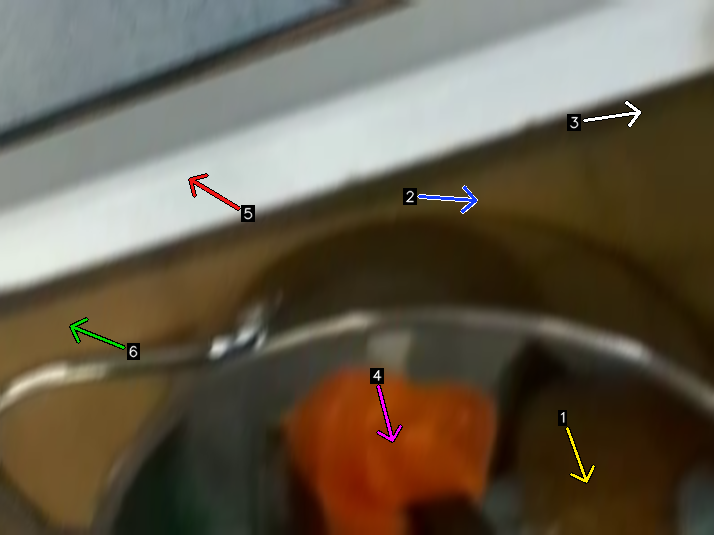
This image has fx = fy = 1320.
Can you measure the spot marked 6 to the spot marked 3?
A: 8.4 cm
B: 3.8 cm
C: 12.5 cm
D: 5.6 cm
C
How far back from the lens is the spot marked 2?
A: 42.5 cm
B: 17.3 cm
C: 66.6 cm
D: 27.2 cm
D
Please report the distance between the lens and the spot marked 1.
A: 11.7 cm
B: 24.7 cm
B
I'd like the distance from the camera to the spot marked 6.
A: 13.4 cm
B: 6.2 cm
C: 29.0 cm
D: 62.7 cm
C
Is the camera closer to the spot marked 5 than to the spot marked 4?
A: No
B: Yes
A
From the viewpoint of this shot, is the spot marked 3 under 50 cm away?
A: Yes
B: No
A
